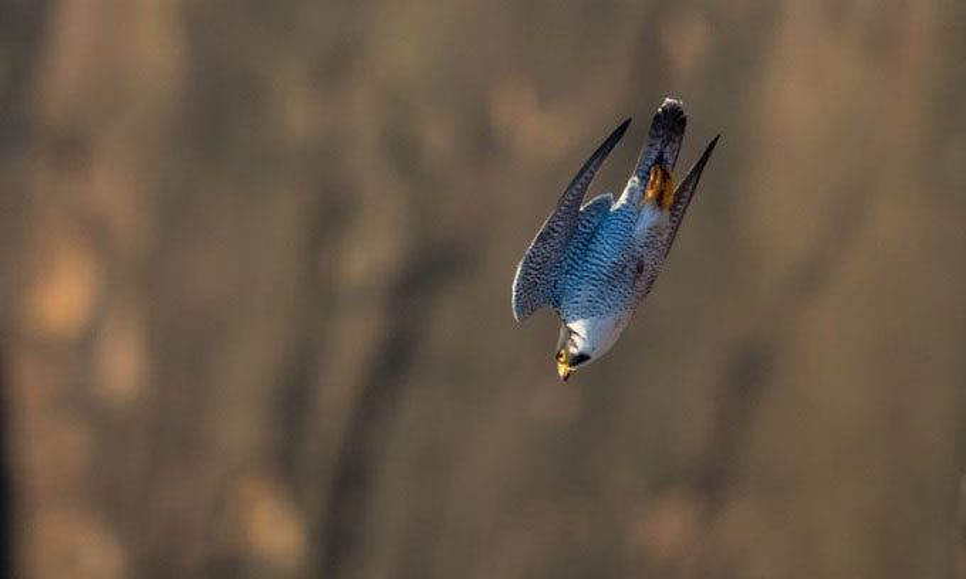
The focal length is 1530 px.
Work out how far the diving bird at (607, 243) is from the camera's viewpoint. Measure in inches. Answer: 82.0
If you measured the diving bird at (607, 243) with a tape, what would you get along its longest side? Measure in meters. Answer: 0.400
